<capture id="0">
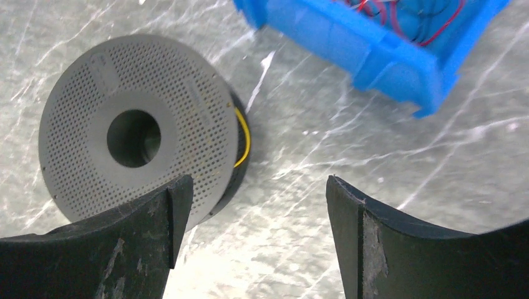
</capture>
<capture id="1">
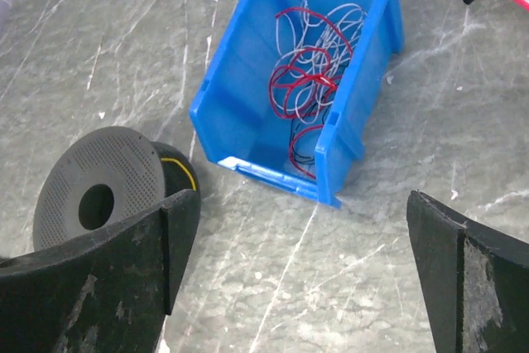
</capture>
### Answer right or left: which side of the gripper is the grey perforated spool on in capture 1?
Left

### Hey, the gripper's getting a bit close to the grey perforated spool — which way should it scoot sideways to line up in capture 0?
Left

